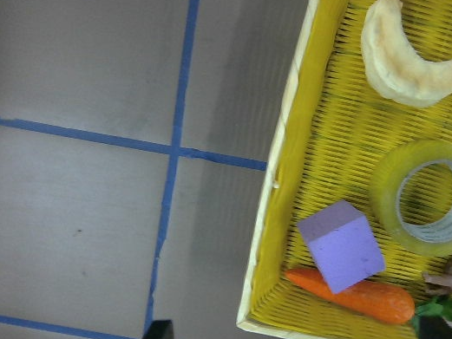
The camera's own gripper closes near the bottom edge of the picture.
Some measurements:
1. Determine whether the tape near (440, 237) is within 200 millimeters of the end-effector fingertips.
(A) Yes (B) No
(B) No
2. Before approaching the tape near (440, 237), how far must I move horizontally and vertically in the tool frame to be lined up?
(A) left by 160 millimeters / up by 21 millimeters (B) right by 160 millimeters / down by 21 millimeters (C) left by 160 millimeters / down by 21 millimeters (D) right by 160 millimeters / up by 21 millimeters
(B) right by 160 millimeters / down by 21 millimeters
